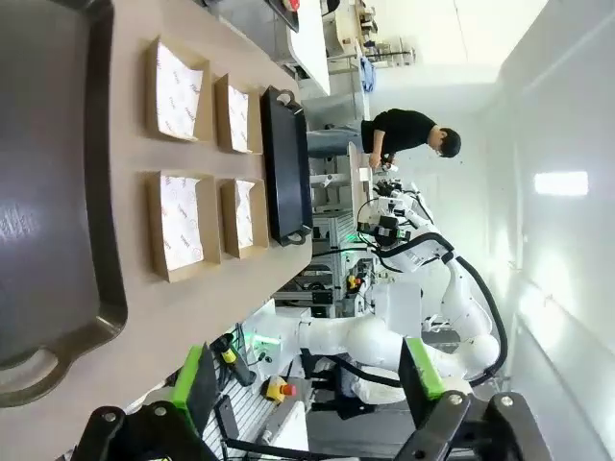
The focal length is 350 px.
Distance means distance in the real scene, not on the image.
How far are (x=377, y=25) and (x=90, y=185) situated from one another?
15.976ft

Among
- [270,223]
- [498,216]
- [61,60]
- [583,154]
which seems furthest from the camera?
[498,216]

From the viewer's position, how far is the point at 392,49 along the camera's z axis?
4.031 m

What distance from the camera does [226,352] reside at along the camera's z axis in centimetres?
80.5

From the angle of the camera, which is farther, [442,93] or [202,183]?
[442,93]

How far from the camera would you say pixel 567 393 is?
89.21 inches

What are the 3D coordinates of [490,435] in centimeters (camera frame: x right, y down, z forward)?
(5.7, 6.2, 8.4)

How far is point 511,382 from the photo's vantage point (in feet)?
12.036

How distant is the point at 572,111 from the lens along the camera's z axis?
2137 millimetres

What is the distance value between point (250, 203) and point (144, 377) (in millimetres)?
422

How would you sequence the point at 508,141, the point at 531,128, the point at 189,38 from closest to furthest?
1. the point at 189,38
2. the point at 531,128
3. the point at 508,141

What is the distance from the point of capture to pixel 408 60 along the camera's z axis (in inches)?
158.59

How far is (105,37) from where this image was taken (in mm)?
299

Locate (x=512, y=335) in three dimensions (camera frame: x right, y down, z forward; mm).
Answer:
(2624, 1280, 3745)

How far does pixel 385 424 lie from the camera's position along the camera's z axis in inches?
133.31

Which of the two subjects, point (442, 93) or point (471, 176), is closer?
point (442, 93)

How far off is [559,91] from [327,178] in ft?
7.322

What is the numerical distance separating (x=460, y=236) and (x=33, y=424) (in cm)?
515.6

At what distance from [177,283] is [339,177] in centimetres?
233.5

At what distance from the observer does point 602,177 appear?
6.106ft

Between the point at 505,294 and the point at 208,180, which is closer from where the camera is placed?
the point at 208,180

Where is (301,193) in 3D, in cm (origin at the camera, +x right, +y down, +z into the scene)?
(-1.4, -12.2, 102.4)

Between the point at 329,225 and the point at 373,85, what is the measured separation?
2219 millimetres
